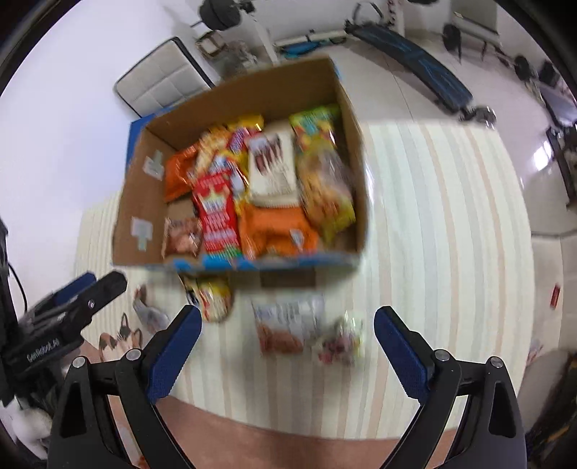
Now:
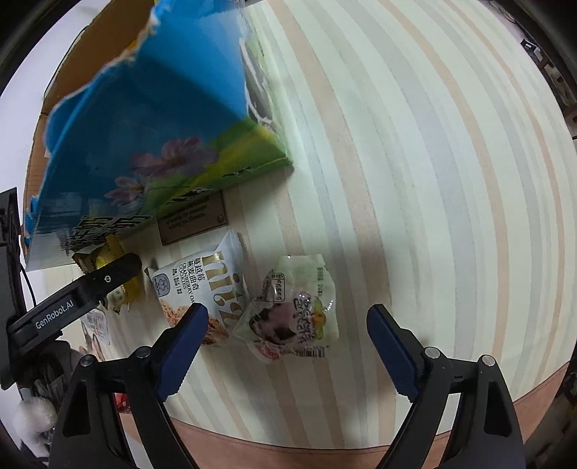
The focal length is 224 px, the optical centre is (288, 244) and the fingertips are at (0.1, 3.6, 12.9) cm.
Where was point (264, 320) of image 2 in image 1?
[332, 342]
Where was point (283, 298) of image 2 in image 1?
[344, 332]
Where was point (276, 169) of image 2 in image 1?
[349, 270]
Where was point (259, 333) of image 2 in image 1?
[328, 348]
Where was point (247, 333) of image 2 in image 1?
[319, 348]
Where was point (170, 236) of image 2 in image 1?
[268, 282]
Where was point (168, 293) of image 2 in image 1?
[269, 320]
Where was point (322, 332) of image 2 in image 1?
[357, 350]
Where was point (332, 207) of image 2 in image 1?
[371, 295]
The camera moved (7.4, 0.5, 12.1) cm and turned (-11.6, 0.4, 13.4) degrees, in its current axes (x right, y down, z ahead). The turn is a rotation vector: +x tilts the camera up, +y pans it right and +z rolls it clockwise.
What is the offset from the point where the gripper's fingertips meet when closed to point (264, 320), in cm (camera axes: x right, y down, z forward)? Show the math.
In image 1: (332, 342)
Lens distortion: too large to triangulate
Depth ≈ 12.0 cm
Right of the camera ≈ -1.4 cm
Down from the camera ≈ 4.3 cm
Offset = (right, down, depth) - fingertips = (-1.4, 4.3, 12.0) - (0.1, 3.6, 12.9) = (-1.5, 0.7, -0.9) cm
Would the fingertips close on that exact spot? yes
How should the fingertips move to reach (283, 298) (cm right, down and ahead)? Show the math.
In image 1: (344, 332)
Lens distortion: too large to triangulate
Depth ≈ 11.7 cm
Right of the camera = (x - centre x) × depth / focal length = (283 - 288) × 11.7 / 224 = -0.3 cm
Down from the camera = (y - centre y) × depth / focal length = (298 - 244) × 11.7 / 224 = 2.8 cm
Offset = (right, down, depth) - fingertips = (-0.3, 2.8, 11.7) - (0.1, 3.6, 12.9) = (-0.4, -0.8, -1.2) cm
Would the fingertips close on that exact spot? maybe
